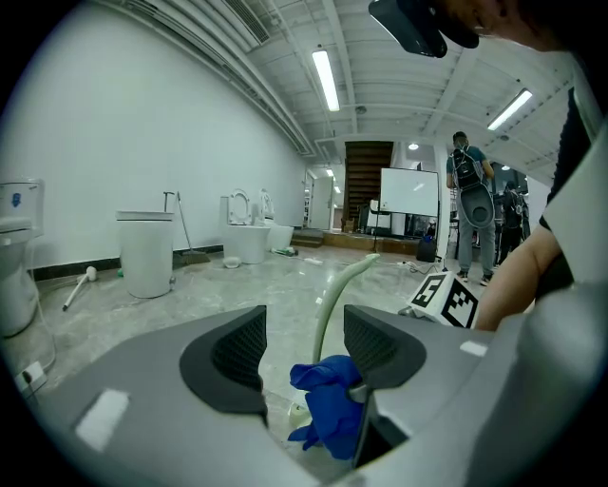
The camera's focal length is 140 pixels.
Depth of the spot at (261, 224) from the viewer? [centimeters] Answer: 211
Estimate the camera's range to the spot at (269, 247). [centimeters] Answer: 212
Please verify whether the lens is less than 400 centimeters from the spot at (330, 139). Return a boolean. Answer: True
Please tell me the depth of the spot at (198, 283) as seen from the camera. [centimeters] Answer: 84
